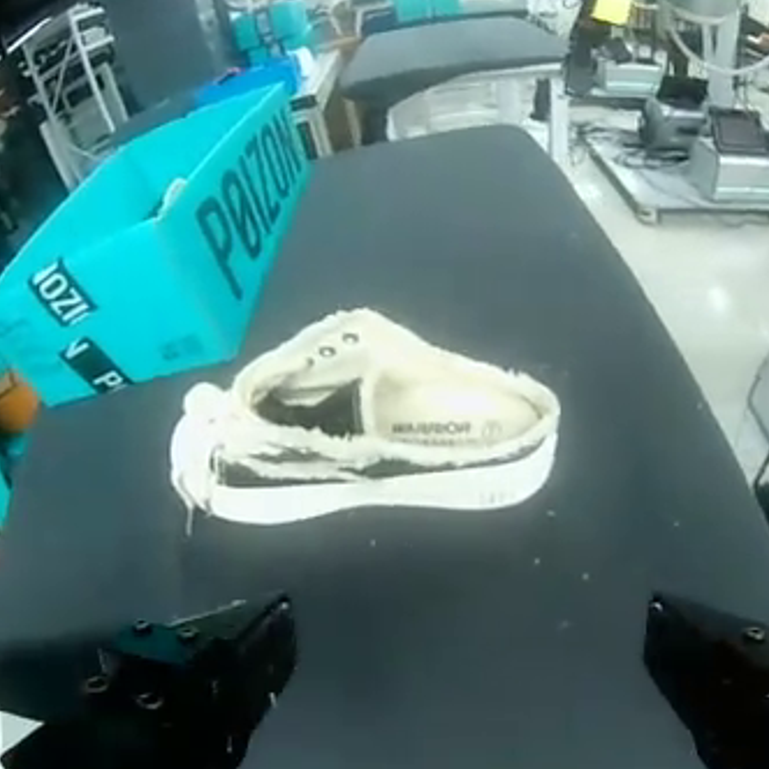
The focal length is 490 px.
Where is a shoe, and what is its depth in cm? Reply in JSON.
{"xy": [369, 438], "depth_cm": 23.4}
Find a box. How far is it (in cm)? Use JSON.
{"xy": [149, 253], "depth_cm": 29.7}
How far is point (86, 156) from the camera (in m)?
2.023
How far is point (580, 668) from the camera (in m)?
0.241
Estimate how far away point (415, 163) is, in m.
0.623
